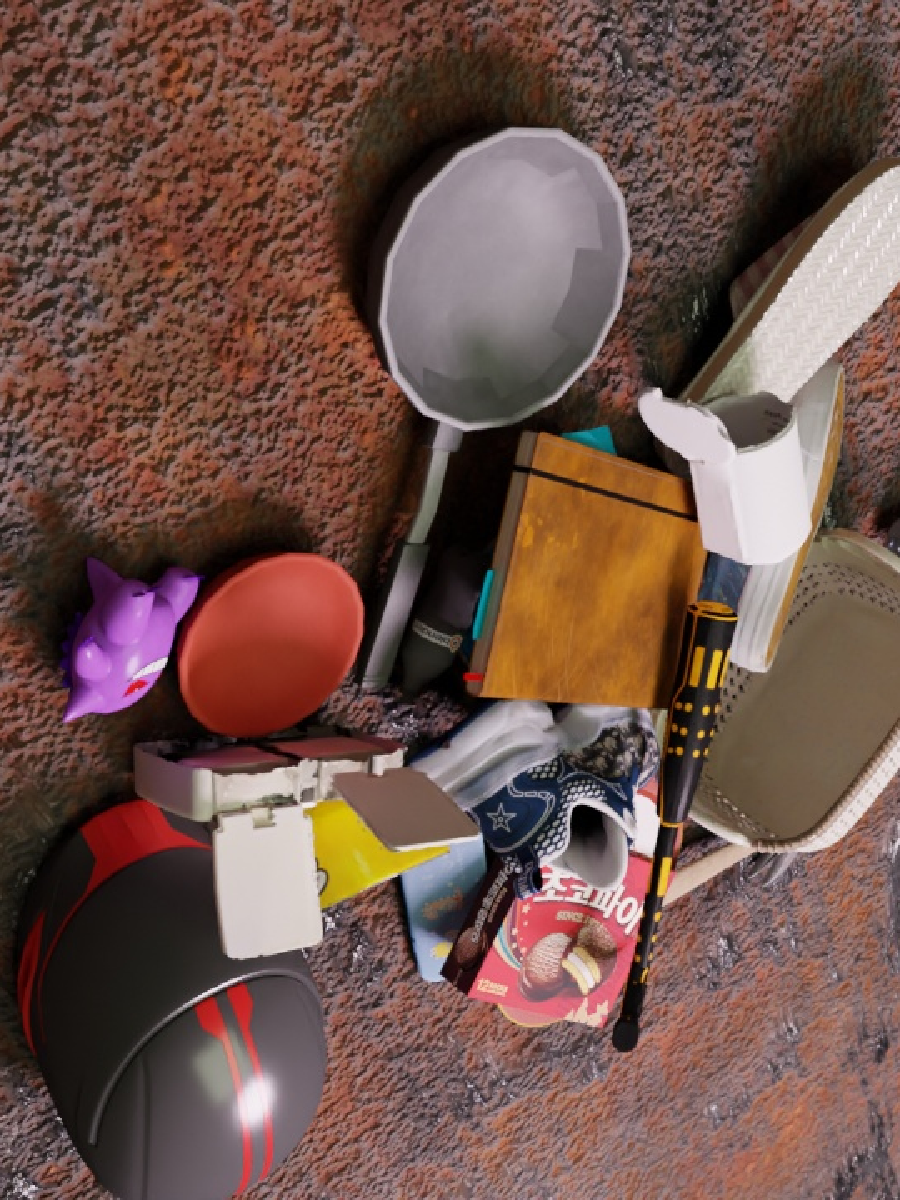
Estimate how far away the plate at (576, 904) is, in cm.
122.6
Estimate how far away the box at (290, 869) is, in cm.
88.8
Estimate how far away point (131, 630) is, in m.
0.802
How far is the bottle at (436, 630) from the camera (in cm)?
99.3
